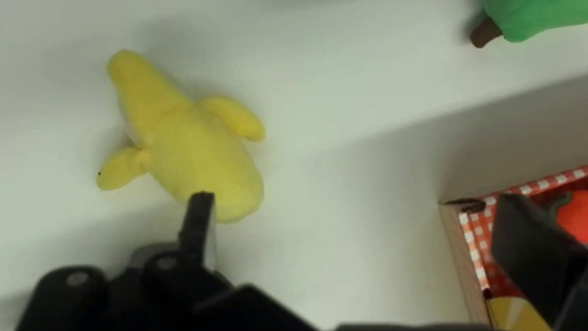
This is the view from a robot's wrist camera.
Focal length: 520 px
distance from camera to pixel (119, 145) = 35.7 centimetres
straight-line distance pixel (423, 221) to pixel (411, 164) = 4.4 centimetres
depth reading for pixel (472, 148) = 40.0 centimetres
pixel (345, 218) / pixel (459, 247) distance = 8.0 centimetres
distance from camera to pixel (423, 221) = 39.8 centimetres
